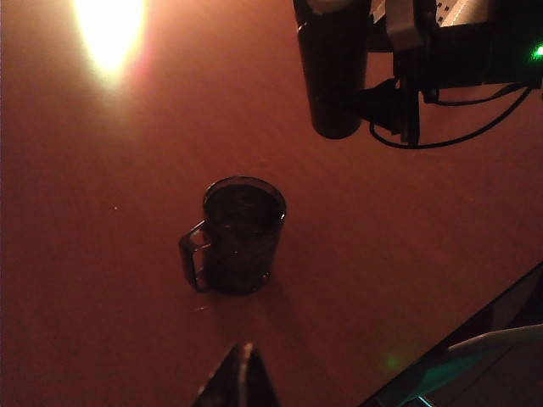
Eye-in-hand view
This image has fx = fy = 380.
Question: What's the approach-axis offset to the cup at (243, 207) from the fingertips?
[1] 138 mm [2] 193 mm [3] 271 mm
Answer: [3] 271 mm

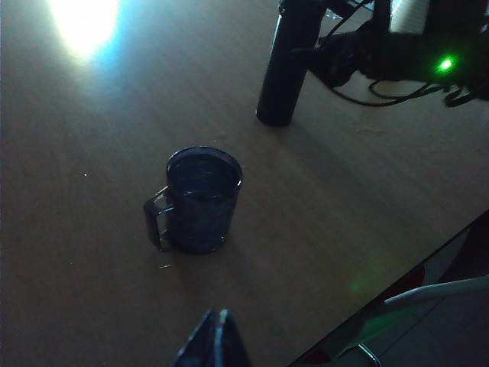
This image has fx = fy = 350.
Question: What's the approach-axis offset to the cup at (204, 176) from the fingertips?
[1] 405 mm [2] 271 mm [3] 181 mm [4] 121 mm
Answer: [2] 271 mm

